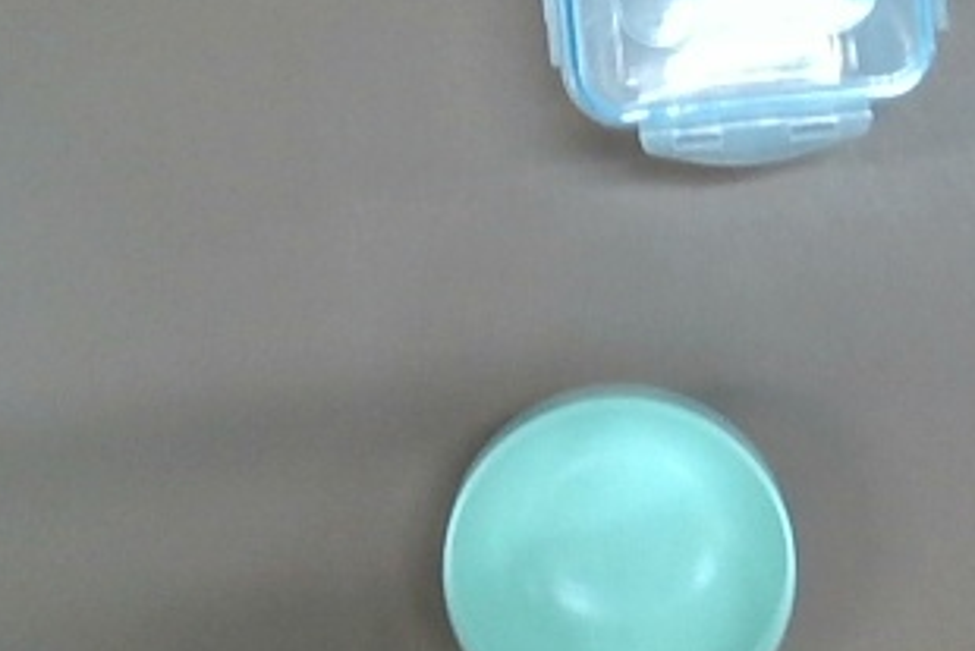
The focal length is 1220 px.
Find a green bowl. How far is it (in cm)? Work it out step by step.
Position in the image: (624, 536)
Edges: (445, 566), (794, 566)
Apparent size = 794 − 445 = 349 px
True size ≈ 13.8 cm
Depth = focal length × true size / apparent size = 1220 × 13.8 / 349 = 48.2 cm
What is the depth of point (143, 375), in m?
0.498
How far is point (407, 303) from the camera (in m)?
0.497
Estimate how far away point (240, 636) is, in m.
0.511
